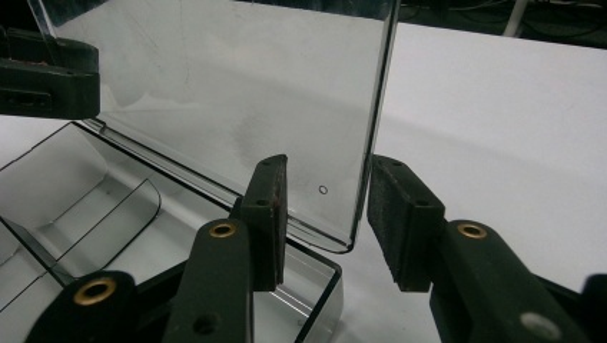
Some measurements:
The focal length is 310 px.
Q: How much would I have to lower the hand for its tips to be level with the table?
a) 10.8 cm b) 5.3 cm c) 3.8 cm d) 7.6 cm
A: b)
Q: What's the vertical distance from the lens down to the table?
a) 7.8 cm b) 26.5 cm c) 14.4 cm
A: c)
